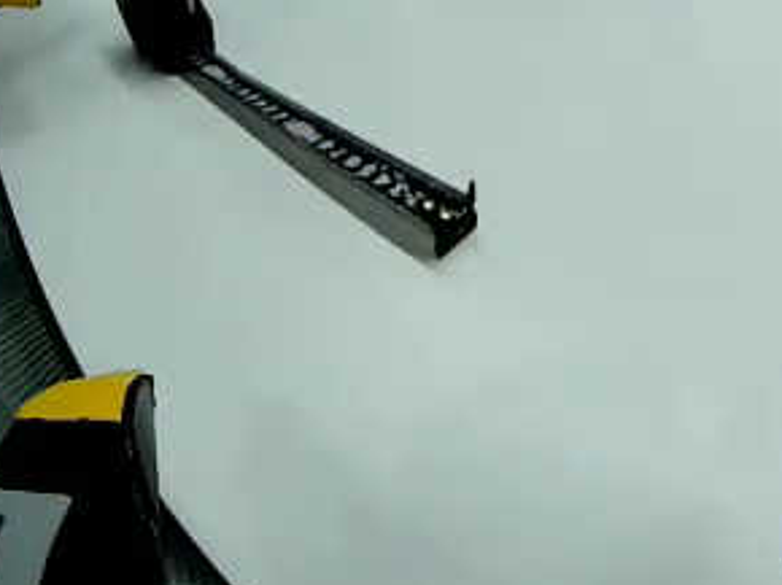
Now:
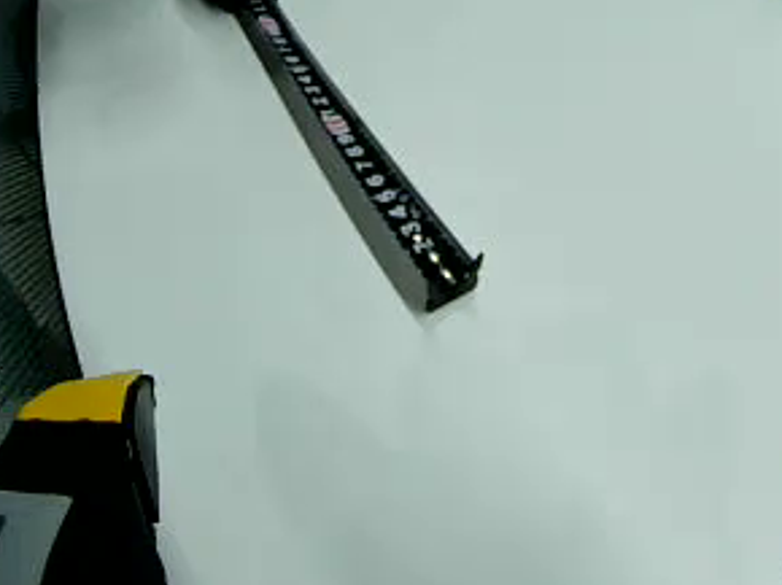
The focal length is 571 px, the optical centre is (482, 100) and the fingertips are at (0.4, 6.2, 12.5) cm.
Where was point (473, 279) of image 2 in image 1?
[471, 213]
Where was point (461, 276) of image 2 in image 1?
[459, 213]
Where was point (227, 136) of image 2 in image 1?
[197, 168]
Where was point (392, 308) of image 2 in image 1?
[396, 262]
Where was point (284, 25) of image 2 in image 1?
[228, 68]
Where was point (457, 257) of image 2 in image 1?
[450, 197]
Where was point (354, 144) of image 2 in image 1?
[323, 139]
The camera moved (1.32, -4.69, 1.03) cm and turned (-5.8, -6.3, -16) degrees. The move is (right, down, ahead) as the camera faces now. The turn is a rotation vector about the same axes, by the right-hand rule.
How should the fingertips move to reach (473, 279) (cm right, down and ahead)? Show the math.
In image 1: (471, 213)
Lens distortion: small
Corrected for the turn = (471, 213) rotated by (5.8, 6.3, 16) degrees = (510, 156)
Parallax in y = 156 - 279 = -123 px
Pixels from centre = 156 - 100 = 56 px
Depth = (focal length × move down - pixels from centre × move ahead) / parallax = (571 × (-4.69) - 56 × 1.03) / (-123) = (-2677.99 - 57.68) / (-123) = -2735.67 / (-123) = 22.2 cm
Right of the camera ≈ -0.4 cm
Down from the camera ≈ 7.2 cm
From the fingertips = (right, down, depth) - fingertips = (-0.4, 7.2, 22.2) - (0.4, 6.2, 12.5) = (-0.8, 1.0, 9.7) cm
Between the fingers? no
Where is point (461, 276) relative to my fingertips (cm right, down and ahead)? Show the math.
In image 1: (459, 213)
Lens distortion: small
Corrected for the turn = (459, 213) rotated by (5.8, 6.3, 16) degrees = (499, 153)
Parallax in y = 153 - 276 = -123 px
Pixels from centre = 153 - 100 = 53 px
Depth = (focal length × move down - pixels from centre × move ahead) / parallax = (571 × (-4.69) - 53 × 1.03) / (-123) = (-2677.99 - 54.59) / (-123) = -2732.58 / (-123) = 22.2 cm
Right of the camera ≈ -0.8 cm
Down from the camera ≈ 7.1 cm
From the fingertips = (right, down, depth) - fingertips = (-0.8, 7.1, 22.2) - (0.4, 6.2, 12.5) = (-1.2, 0.9, 9.7) cm
Between the fingers? no
